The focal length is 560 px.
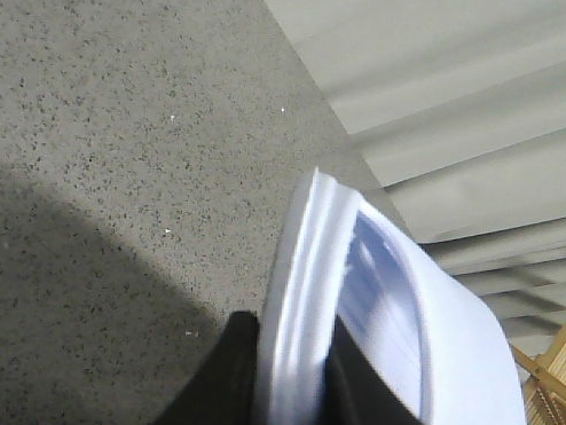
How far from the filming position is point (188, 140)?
38.4cm

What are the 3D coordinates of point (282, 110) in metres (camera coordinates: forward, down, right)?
(0.544, -0.099, -0.001)

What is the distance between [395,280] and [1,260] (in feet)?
0.57

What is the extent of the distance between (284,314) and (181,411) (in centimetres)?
2.2

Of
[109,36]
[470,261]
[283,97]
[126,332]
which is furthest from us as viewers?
[470,261]

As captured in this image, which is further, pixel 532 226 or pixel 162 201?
pixel 532 226

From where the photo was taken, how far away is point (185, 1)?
1.377ft

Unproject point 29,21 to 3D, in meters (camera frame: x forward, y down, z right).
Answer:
(0.279, -0.095, -0.125)

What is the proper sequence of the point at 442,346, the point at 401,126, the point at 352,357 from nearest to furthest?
the point at 352,357
the point at 442,346
the point at 401,126

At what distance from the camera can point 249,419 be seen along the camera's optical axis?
0.09 m

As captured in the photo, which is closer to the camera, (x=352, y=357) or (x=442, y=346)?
(x=352, y=357)

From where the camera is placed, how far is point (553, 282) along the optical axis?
3.692 feet

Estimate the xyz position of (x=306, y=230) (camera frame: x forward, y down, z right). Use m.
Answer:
(0.098, 0.003, 0.004)

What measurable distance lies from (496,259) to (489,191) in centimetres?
28.6

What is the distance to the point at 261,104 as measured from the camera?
0.50m

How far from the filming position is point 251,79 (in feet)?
1.63

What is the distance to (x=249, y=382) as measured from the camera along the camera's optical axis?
0.290ft

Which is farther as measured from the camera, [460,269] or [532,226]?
[460,269]

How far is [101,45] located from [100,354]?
0.565 ft

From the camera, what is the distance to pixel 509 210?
2.742 feet

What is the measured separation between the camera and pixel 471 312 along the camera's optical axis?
0.516ft

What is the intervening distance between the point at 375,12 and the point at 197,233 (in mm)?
364

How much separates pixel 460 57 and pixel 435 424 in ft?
1.86
